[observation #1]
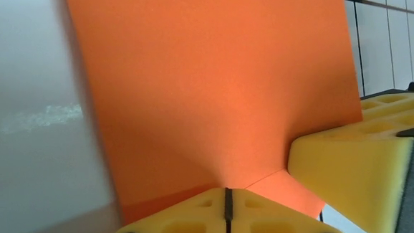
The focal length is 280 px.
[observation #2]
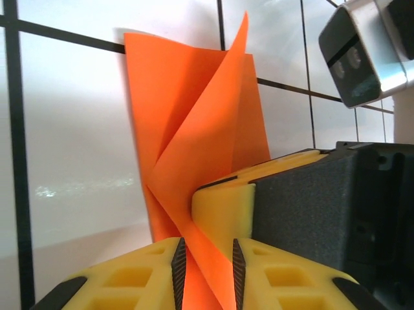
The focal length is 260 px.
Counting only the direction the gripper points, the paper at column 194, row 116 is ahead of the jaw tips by 5 centimeters.
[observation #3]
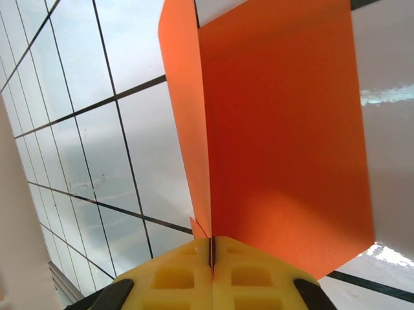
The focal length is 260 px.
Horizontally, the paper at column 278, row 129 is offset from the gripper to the right.
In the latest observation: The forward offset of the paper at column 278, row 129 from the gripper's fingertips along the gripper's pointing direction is 3 centimeters.
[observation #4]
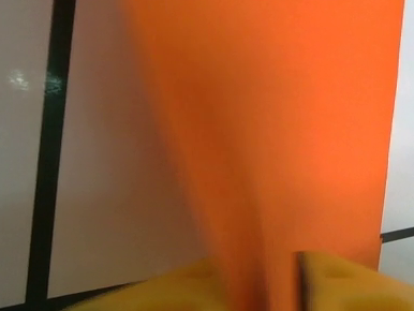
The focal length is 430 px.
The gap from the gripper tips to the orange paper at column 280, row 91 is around 4 centimeters.
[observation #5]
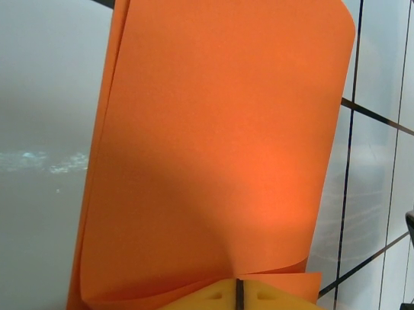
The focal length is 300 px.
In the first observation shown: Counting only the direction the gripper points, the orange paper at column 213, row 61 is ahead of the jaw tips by 2 centimeters.
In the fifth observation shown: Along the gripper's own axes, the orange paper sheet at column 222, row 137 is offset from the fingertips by 1 centimeter to the left, 5 centimeters up and 2 centimeters forward.
